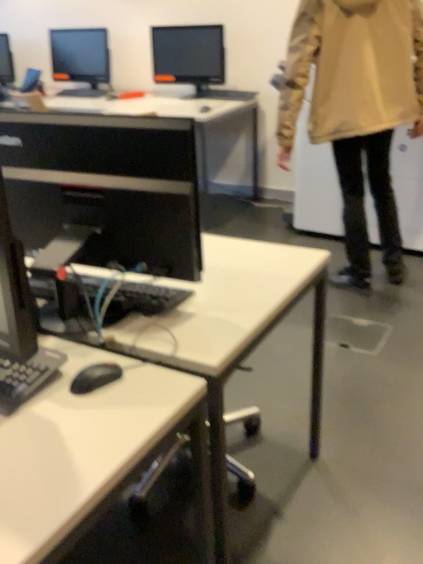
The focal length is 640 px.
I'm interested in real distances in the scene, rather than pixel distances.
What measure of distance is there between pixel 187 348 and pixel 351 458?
1.01 m

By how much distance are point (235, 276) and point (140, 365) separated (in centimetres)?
47

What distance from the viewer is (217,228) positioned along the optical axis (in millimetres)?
4333

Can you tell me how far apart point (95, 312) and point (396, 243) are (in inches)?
90.4

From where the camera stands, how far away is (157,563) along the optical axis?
175cm

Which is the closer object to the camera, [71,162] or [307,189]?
[71,162]

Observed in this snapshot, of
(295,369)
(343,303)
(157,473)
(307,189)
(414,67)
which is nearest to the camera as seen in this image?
(157,473)

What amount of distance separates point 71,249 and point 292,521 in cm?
104

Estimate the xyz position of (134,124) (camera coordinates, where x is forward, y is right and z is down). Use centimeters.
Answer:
(142, -17, -35)

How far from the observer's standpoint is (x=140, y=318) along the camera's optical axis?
60.1 inches

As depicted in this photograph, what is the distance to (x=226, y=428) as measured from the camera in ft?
7.42

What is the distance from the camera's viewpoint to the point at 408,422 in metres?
2.31

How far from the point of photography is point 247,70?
4525 millimetres

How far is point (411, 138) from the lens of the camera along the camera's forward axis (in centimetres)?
347

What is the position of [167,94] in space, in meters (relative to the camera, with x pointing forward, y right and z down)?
(4.50, -0.31, -1.31)

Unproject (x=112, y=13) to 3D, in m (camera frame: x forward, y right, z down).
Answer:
(4.76, -0.73, -1.98)

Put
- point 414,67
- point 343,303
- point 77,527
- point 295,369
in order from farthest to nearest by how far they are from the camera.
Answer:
point 343,303, point 414,67, point 295,369, point 77,527

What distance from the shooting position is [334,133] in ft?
9.40

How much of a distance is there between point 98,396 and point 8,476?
252 mm

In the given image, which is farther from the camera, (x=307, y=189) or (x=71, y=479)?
(x=307, y=189)

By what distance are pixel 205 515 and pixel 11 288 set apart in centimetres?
69

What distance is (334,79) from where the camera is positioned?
280cm
